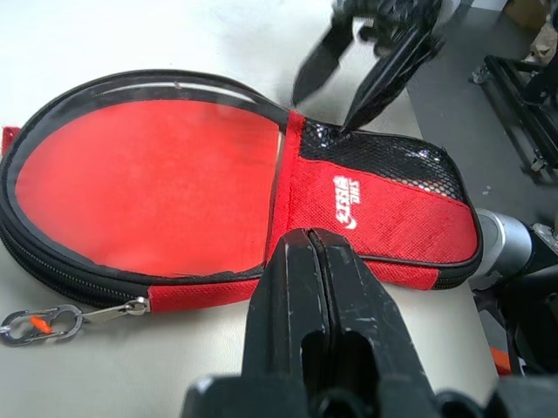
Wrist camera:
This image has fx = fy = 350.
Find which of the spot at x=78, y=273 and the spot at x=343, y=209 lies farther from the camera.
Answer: spot at x=343, y=209
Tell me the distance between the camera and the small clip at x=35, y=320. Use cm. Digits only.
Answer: 15.3
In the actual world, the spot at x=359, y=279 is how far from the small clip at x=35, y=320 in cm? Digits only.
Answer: 15.6
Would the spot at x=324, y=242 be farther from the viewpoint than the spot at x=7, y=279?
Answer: no
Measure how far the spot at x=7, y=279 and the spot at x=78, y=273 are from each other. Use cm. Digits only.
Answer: 4.5
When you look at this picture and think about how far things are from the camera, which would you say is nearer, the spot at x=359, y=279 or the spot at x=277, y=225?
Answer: spot at x=359, y=279
